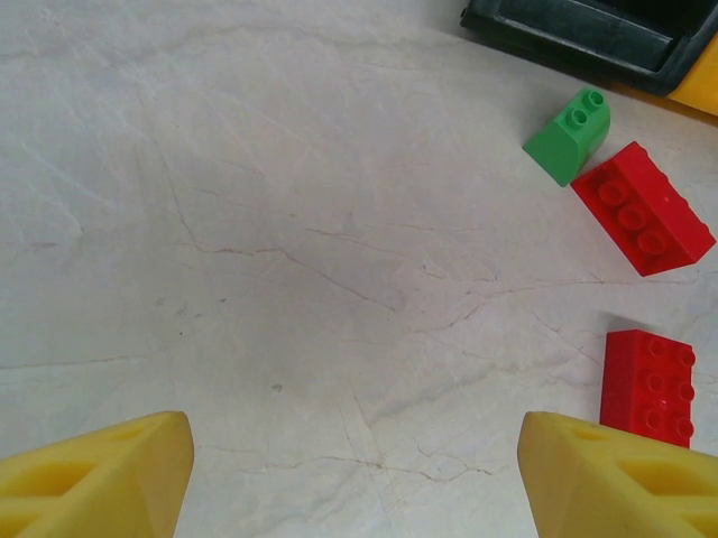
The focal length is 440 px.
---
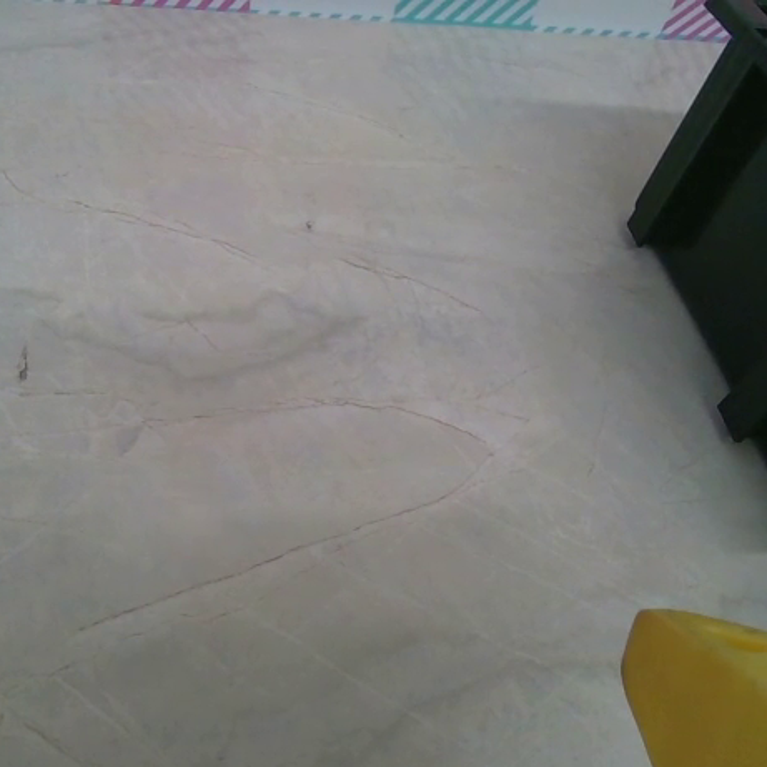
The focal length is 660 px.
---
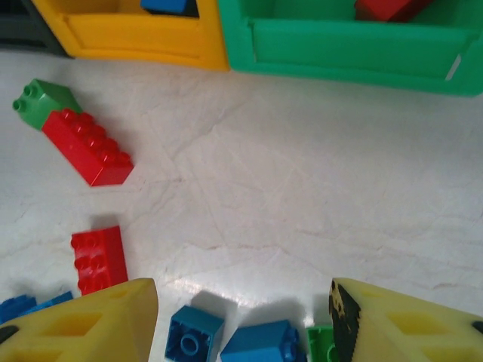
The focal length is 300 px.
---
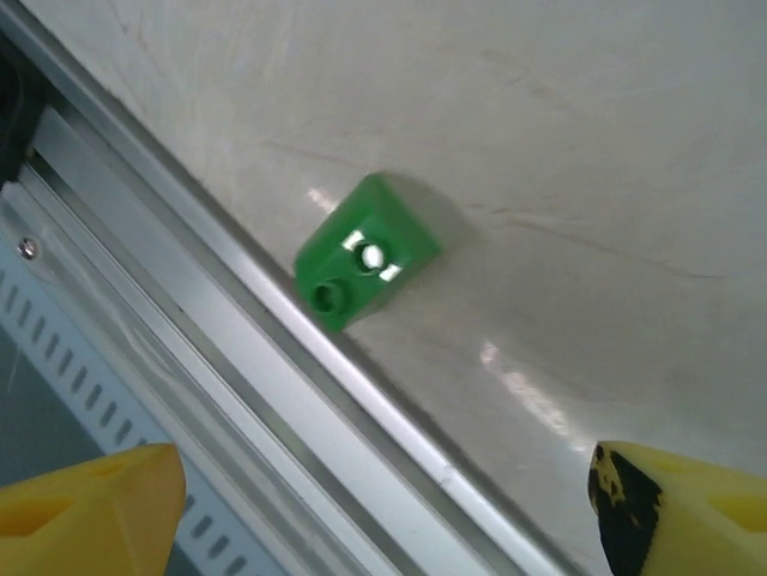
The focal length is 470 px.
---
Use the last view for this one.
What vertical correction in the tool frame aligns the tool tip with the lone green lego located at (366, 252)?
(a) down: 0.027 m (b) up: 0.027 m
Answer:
(b) up: 0.027 m
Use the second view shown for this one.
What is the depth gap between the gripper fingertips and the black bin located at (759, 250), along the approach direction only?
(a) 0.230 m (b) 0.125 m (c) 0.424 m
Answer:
(b) 0.125 m
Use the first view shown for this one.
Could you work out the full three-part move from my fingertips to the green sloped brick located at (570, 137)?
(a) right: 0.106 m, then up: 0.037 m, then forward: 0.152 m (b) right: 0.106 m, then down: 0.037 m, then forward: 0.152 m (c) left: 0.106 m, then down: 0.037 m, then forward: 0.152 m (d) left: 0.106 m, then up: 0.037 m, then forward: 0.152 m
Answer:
(a) right: 0.106 m, then up: 0.037 m, then forward: 0.152 m
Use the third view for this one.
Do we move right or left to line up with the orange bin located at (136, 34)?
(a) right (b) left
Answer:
(b) left
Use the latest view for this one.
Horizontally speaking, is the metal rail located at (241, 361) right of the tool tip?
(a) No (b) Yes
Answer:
(a) No
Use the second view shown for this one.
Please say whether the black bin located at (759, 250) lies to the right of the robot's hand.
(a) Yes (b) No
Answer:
(a) Yes
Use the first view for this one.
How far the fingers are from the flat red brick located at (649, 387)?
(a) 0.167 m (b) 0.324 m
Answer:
(a) 0.167 m
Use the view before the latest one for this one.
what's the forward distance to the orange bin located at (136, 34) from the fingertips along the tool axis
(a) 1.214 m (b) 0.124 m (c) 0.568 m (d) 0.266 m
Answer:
(b) 0.124 m
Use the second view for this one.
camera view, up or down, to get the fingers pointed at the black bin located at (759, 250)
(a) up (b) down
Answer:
(a) up
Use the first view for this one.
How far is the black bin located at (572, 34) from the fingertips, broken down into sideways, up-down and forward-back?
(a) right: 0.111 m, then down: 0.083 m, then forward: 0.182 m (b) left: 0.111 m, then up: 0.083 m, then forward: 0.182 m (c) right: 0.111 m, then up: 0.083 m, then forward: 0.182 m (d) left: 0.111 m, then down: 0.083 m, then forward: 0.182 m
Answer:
(c) right: 0.111 m, then up: 0.083 m, then forward: 0.182 m
